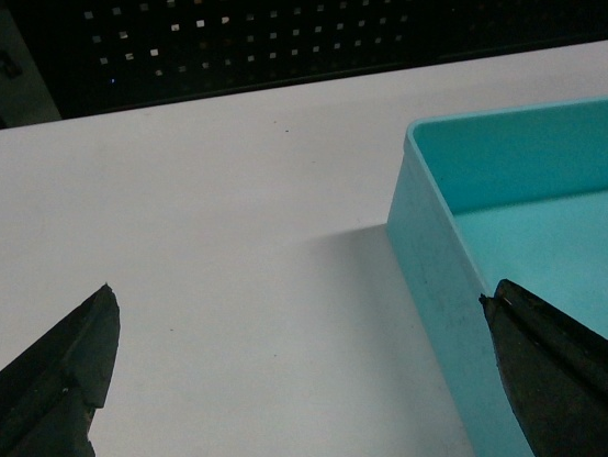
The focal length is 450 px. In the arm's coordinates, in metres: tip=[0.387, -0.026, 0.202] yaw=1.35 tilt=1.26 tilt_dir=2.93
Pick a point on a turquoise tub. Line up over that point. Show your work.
Turquoise tub: pixel (487, 225)
Going straight down, the gripper lands: below the image
Error right in the image ≈ 0.158 m
Error up in the image ≈ 0.162 m
Image right, in the arm's axes = (cos(yaw), sin(yaw)) = (cos(1.35), sin(1.35)) = (0.219, 0.976)
Image up, in the arm's axes = (-sin(yaw), cos(yaw)) = (-0.976, 0.219)
Move = error right × image right + error up × image up = 0.158 × (0.219, 0.976) + 0.162 × (-0.976, 0.219) = (-0.124, 0.190) m
Target = tip + move = (0.387, -0.026) + (-0.124, 0.190) = (0.263, 0.164) m
Distance to move = √((-0.124)² + 0.190²) = 0.227 m
Lined up to begin with (within 0.02 m)? 0.227 ≥ 0.02, so no
